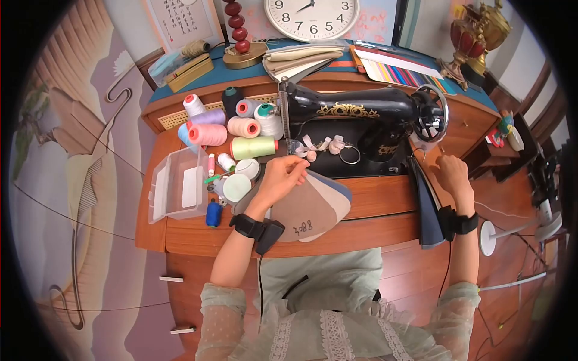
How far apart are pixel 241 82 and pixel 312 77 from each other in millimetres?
192

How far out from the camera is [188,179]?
43.5cm

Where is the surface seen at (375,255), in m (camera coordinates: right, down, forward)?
(0.286, 0.240, 0.558)

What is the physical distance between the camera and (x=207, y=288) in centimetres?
27.7

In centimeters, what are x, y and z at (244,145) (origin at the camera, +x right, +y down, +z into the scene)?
(-10.8, -9.2, 40.5)

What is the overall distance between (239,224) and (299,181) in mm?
151

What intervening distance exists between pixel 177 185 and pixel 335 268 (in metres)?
0.554

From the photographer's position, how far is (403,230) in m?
0.360

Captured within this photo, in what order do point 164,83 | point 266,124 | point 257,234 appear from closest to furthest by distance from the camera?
1. point 257,234
2. point 266,124
3. point 164,83

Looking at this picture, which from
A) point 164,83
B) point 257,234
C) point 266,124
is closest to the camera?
point 257,234

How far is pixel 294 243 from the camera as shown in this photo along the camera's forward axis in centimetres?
35.9

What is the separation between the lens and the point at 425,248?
1.021ft

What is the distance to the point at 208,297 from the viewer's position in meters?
0.258

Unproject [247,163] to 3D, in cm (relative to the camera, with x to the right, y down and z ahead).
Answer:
(-10.9, -5.5, 43.7)

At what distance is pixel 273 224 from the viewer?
0.329 meters

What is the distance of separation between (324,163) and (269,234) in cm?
25.9

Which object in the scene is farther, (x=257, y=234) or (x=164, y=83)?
(x=164, y=83)

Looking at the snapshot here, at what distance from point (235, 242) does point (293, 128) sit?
0.252 meters

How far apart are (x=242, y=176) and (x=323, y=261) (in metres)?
0.405

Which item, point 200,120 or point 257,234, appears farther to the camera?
point 200,120

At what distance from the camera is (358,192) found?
39.7cm

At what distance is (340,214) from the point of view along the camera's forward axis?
0.372 m
